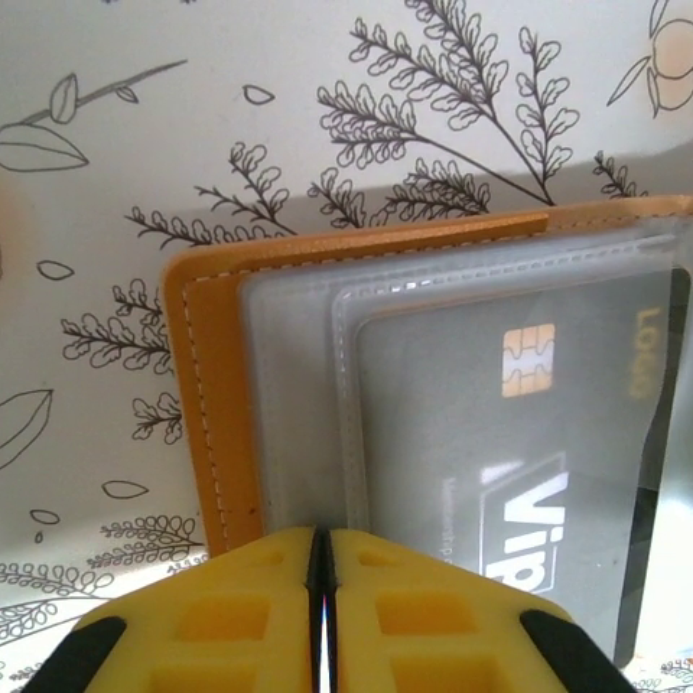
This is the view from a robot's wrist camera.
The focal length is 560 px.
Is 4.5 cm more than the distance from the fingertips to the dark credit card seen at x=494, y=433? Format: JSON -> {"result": true}
